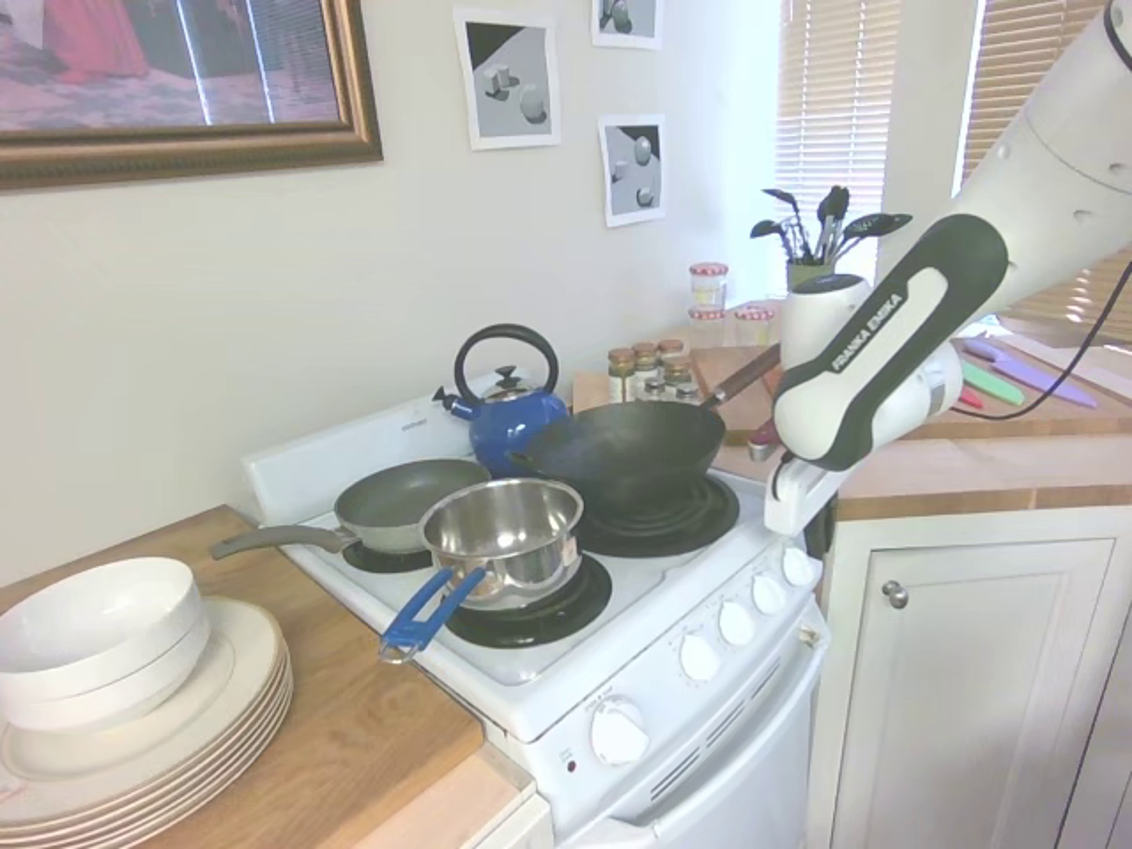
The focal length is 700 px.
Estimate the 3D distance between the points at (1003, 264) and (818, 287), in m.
0.225
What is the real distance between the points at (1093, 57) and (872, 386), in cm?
23.5
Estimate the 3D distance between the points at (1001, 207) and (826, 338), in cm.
23.2
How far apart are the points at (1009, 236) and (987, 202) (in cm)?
2.6
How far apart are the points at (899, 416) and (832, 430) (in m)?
0.064
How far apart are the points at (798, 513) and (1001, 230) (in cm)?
35.9
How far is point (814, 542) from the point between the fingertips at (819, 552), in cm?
2.8
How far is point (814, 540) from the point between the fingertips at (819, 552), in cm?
3.1
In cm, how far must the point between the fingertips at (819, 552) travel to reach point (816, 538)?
3.5
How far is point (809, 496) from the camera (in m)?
0.736
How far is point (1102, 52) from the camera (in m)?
0.380
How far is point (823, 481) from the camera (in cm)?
75.5
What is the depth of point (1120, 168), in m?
0.393
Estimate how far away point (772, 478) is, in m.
0.724
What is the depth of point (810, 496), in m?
0.739
